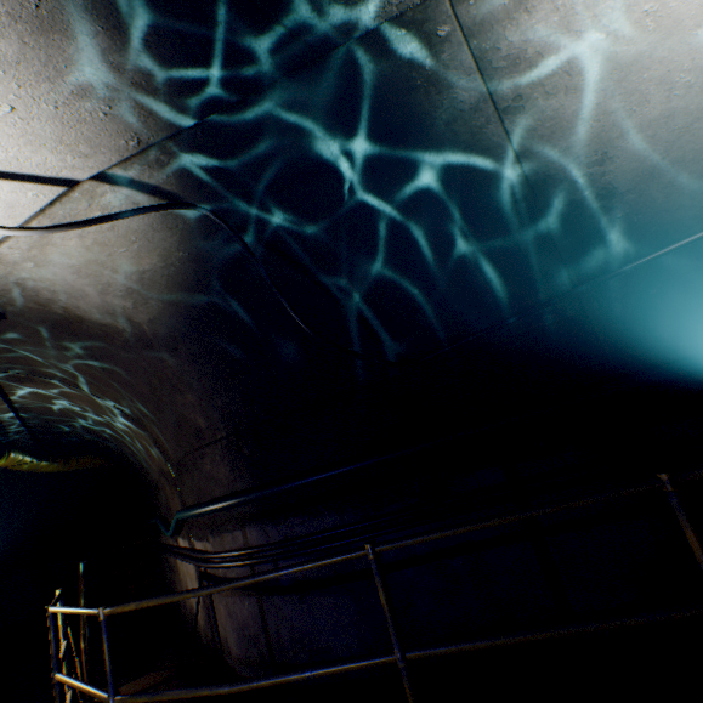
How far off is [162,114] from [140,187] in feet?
2.09

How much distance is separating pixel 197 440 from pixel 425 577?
102 inches

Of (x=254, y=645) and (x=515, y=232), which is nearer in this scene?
(x=515, y=232)

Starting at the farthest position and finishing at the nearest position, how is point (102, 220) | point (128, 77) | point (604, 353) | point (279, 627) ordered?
point (279, 627), point (604, 353), point (102, 220), point (128, 77)

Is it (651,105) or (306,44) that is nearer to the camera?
(306,44)

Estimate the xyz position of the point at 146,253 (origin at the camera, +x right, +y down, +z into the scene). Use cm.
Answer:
(-160, -77, 303)

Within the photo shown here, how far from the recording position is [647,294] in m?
2.83

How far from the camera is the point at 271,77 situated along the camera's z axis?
2.14 m

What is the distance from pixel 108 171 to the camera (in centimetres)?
250

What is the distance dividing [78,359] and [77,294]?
1178 mm

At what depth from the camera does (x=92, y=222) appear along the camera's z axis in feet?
7.80

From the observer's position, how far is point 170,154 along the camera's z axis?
2504 mm

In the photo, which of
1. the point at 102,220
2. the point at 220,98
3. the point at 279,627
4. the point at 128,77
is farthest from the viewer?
the point at 279,627

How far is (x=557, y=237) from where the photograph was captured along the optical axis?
2.95 m

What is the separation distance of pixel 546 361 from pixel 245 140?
8.93 feet

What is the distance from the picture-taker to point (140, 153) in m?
2.45

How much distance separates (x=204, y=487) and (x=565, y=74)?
4614 mm

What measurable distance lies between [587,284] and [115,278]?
3.65m

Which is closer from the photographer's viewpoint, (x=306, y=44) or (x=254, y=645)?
(x=306, y=44)

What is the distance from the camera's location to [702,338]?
8.87 ft

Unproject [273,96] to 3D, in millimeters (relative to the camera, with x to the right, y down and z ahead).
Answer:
(-464, -1522, 2345)

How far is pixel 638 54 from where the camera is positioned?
7.58 ft

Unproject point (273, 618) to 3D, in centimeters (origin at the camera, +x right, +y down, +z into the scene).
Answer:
(-71, 245, 352)
